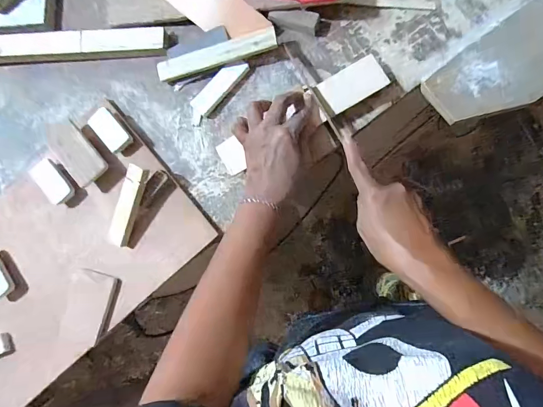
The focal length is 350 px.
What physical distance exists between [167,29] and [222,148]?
0.19m

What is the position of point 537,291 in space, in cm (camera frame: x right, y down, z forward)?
(86.9, 28.8, 113.1)

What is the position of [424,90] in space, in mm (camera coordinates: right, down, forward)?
(188, -139, 425)

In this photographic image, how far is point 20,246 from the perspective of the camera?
0.45 metres

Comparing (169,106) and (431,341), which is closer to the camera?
(431,341)

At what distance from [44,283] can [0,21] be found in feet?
1.20

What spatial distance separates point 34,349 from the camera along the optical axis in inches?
17.67

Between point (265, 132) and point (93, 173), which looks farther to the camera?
point (93, 173)

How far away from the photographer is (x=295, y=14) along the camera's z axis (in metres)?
0.43

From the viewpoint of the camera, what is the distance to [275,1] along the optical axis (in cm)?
42.0

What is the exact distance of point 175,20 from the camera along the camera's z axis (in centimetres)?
44.2

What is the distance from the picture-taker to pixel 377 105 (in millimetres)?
428

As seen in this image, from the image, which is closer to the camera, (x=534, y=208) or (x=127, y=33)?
(x=127, y=33)

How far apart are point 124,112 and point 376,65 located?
0.33 m

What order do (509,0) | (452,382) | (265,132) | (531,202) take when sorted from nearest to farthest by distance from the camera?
1. (452,382)
2. (265,132)
3. (509,0)
4. (531,202)

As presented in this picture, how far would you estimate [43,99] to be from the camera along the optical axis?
47.5 centimetres

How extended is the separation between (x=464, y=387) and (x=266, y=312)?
0.31 metres

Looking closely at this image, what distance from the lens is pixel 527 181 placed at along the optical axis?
1.12 m

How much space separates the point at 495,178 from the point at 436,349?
1.10m

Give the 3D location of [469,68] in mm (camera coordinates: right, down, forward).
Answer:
(235, -160, 411)

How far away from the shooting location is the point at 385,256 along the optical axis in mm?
320

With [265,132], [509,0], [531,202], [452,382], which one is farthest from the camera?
[531,202]

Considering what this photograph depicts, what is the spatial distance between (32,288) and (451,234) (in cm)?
114.2
